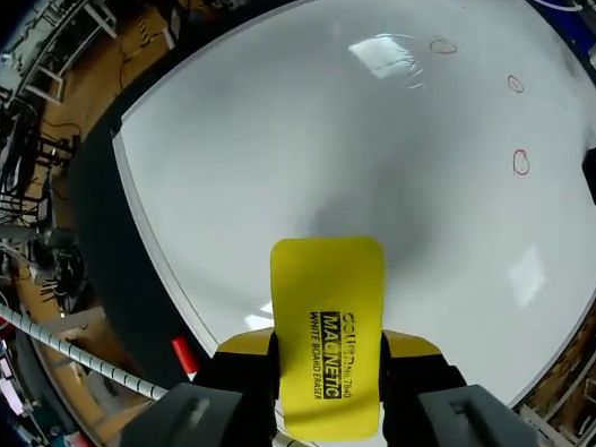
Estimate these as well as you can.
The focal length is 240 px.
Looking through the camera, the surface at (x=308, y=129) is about 189 millimeters away.
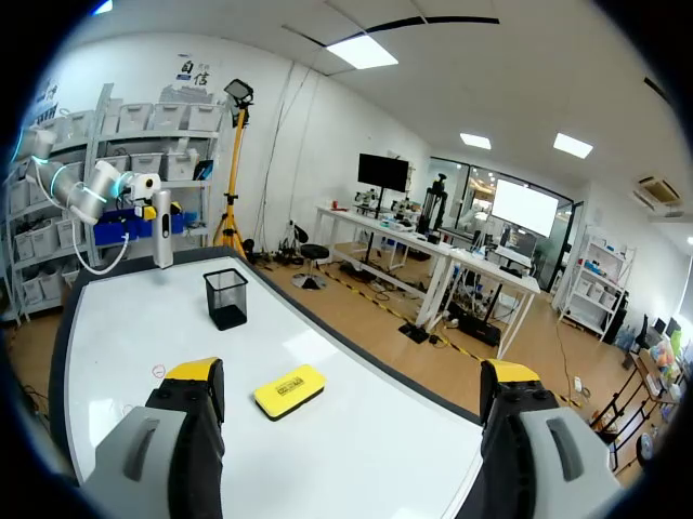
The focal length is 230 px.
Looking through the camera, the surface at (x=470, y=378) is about 1375 millimeters away.
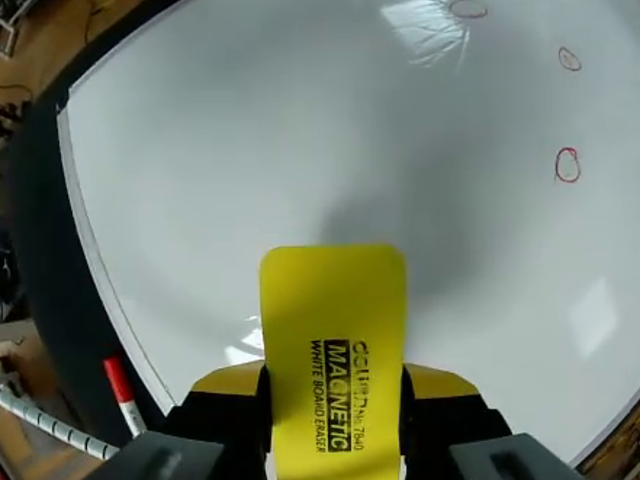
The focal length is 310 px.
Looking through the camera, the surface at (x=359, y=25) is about 190 millimeters away.
